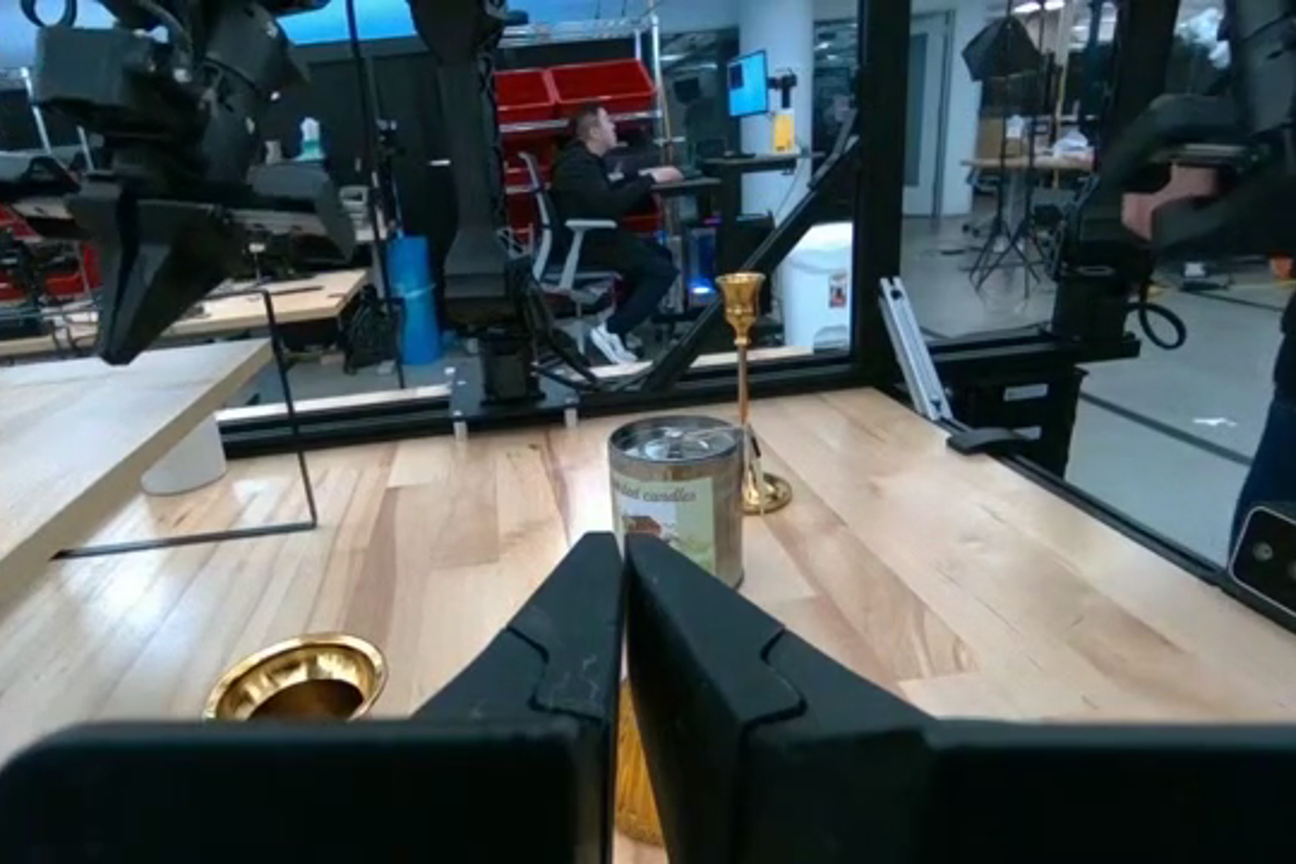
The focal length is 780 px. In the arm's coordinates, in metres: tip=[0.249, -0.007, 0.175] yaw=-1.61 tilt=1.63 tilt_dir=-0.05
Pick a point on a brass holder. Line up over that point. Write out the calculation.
Brass holder: at (313, 680)
Going straight down, the gripper lands: below the picture
Offset right in the picture ≈ -0.132 m
Offset up in the picture ≈ 0.209 m
Picture right, in the arm's axes = (cos(yaw), sin(yaw)) = (cos(-1.61), sin(-1.61)) = (-0.039, -0.999)
Picture up, in the arm's axes = (-sin(yaw), cos(yaw)) = (0.999, -0.039)
Move = offset right × picture right + offset up × picture up = -0.132 × (-0.039, -0.999) + 0.209 × (0.999, -0.039) = (0.214, 0.124) m
Target = tip + move = (0.249, -0.007) + (0.214, 0.124) = (0.463, 0.117) m
Length of the move = √(0.214² + 0.124²) = 0.247 m
Lined up before the move (within 0.02 m)? 0.247 ≥ 0.02, so no
